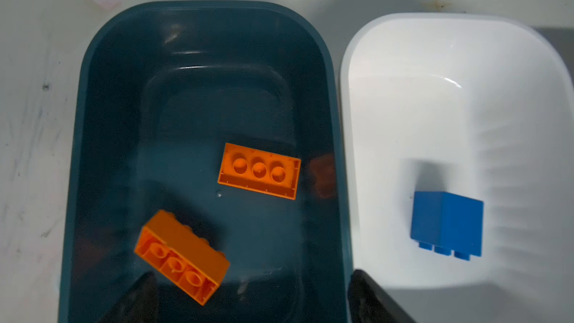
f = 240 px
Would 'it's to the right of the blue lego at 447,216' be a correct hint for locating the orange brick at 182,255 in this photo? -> No.
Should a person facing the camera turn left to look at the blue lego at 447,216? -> Yes.
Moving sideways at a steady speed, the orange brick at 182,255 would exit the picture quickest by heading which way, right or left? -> Left.
